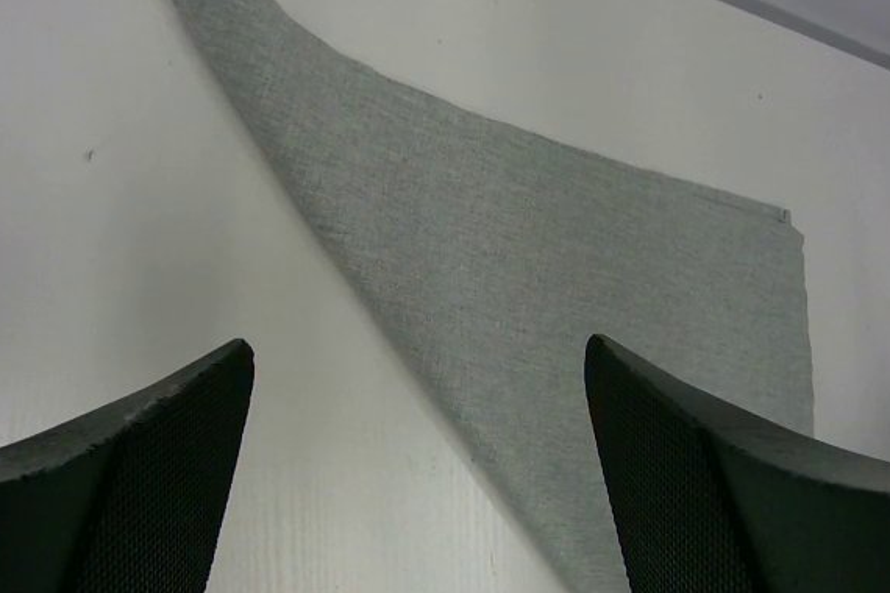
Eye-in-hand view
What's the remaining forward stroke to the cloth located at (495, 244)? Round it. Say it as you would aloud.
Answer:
fifteen centimetres
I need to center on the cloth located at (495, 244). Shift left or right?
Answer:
right
